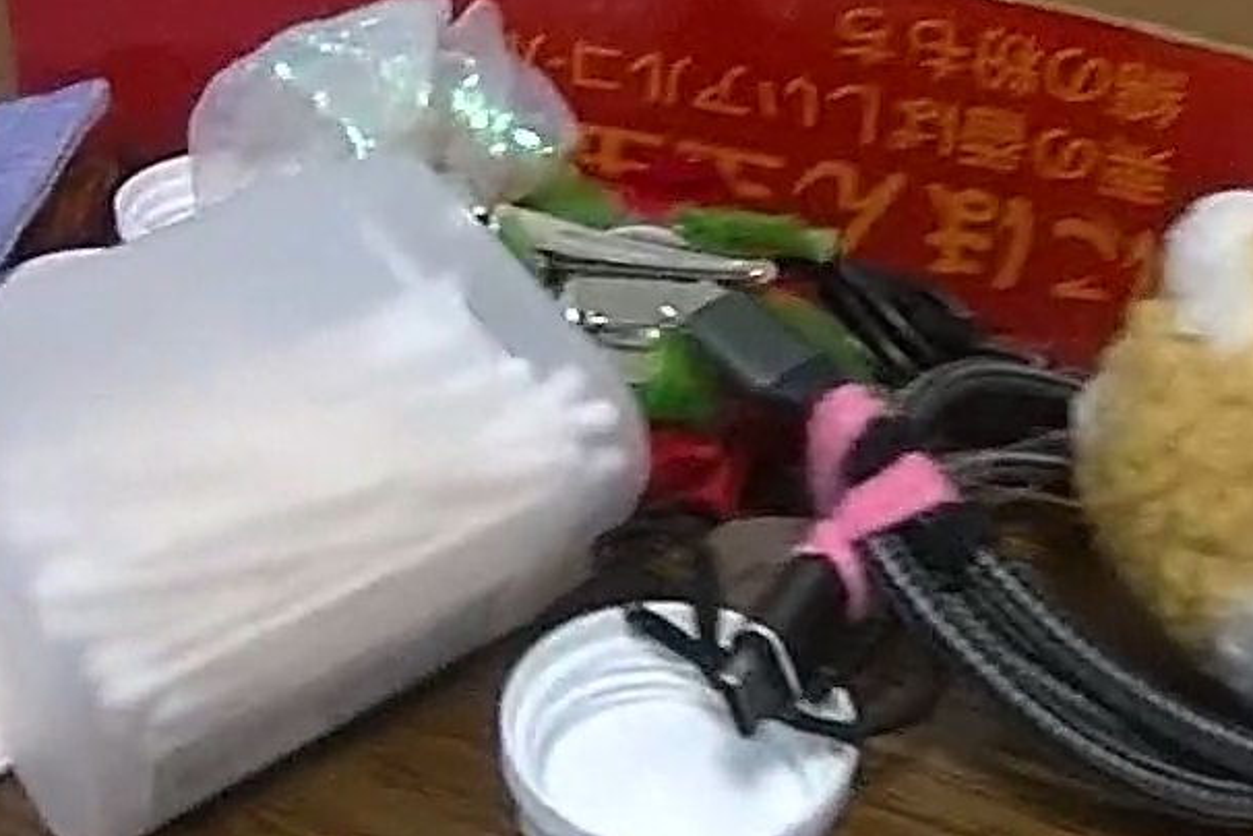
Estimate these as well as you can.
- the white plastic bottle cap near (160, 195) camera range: 11 in.
